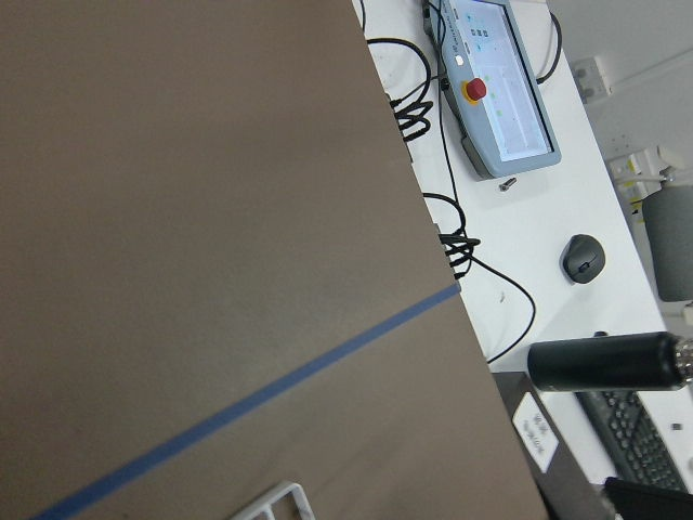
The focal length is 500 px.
The camera sees the spot at pixel x=499, y=346 at a depth of 686 mm.
The spot at pixel x=504, y=80 lies at roughly 786 mm from the camera.
Between the spot at pixel x=457, y=264 and the spot at pixel x=493, y=39, the one closer to the camera is the spot at pixel x=457, y=264.
Of the spot at pixel x=420, y=449 and the spot at pixel x=521, y=93, the one nearer the lens is the spot at pixel x=420, y=449.
The z-distance from the camera to the spot at pixel x=350, y=475 is 379 mm.
The real-world distance between the spot at pixel x=457, y=264 and the spot at pixel x=504, y=80 is approximately 361 mm.
